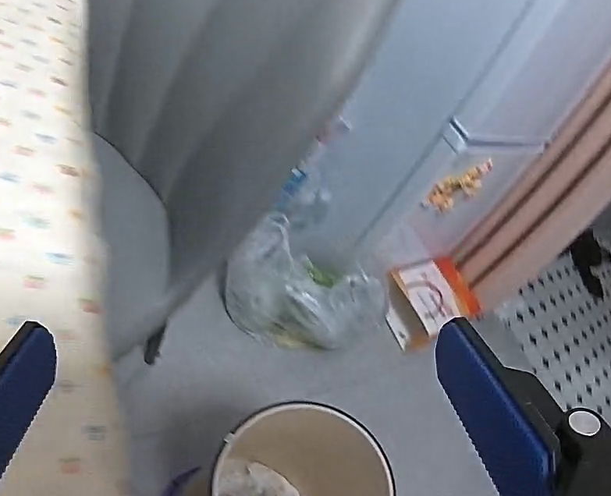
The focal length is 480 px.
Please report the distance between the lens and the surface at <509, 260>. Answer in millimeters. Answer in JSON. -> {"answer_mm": 1327}
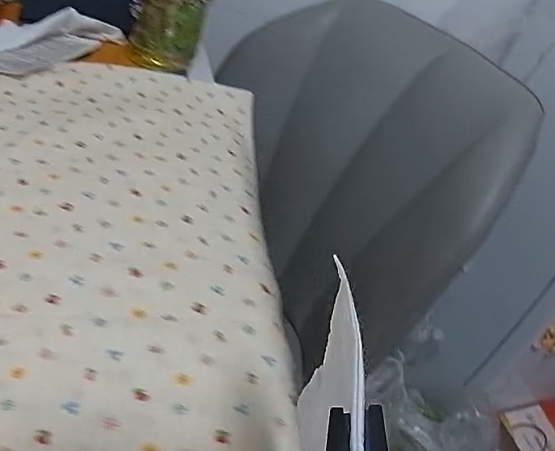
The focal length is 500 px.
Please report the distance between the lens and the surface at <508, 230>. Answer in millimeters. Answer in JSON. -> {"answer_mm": 1054}
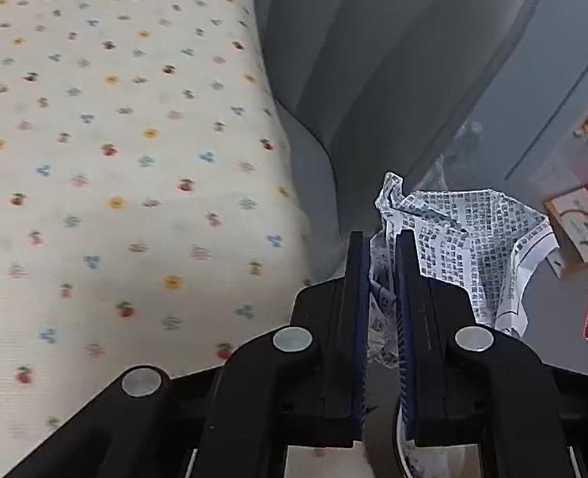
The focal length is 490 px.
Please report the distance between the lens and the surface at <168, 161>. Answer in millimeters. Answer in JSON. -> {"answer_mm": 250}
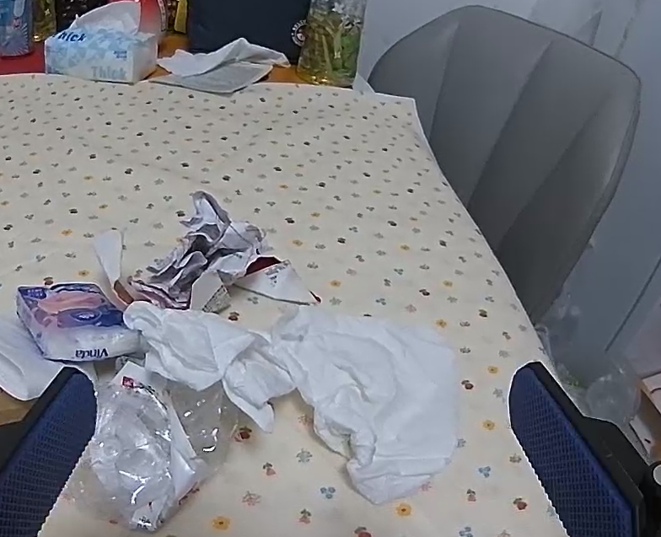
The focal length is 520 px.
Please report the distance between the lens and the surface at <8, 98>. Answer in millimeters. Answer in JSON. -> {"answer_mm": 529}
